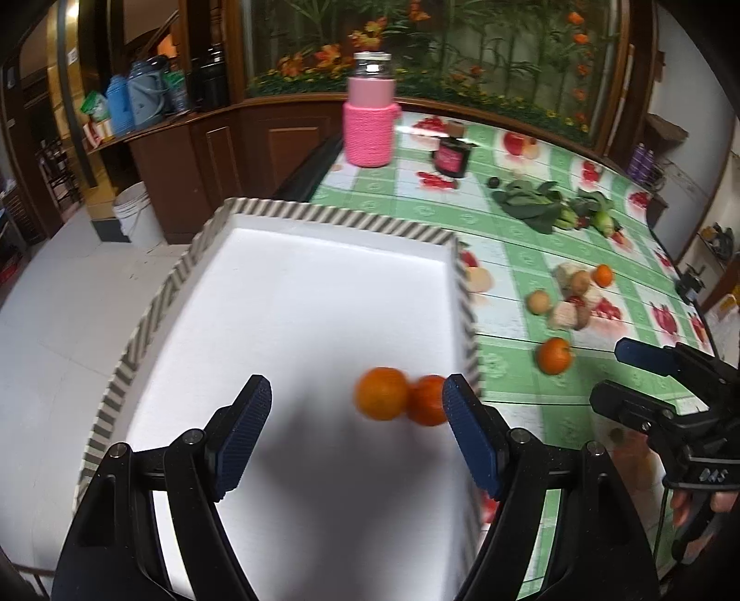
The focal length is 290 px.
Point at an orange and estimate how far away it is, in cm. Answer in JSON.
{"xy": [381, 391], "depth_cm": 15.4}
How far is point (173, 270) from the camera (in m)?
0.18
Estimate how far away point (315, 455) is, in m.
0.15
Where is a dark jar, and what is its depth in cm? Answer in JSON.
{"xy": [453, 153], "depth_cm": 38.1}
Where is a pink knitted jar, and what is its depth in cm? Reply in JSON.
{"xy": [368, 128], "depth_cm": 35.9}
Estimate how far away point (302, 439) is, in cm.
15.8
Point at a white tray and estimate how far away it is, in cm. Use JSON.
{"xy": [345, 505], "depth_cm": 13.4}
